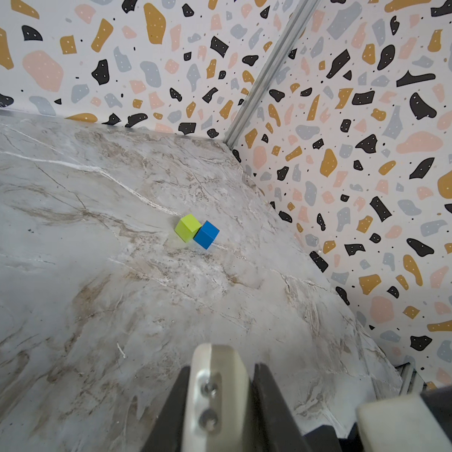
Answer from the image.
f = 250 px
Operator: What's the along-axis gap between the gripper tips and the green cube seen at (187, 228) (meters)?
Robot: 0.328
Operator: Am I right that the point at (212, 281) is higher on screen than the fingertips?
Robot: yes
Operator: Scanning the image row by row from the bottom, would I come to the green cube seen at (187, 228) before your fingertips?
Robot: no
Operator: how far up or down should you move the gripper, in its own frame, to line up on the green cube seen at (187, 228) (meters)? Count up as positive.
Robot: -0.091
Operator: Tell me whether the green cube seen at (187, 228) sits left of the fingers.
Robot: yes
